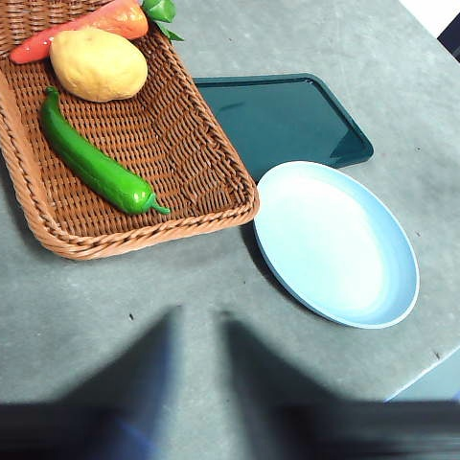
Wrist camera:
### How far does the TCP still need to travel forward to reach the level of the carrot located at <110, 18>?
35.4 cm

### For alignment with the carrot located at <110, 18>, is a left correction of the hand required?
Yep

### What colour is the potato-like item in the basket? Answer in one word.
Yellow

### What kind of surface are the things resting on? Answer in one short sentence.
They are resting on a flat grey surface with a few small dark marks.

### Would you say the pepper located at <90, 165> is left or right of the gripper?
Left

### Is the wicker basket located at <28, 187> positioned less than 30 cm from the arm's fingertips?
Yep

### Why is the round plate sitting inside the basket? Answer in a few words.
It isn't; it's beside the basket.

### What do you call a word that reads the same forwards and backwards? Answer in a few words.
A palindrome

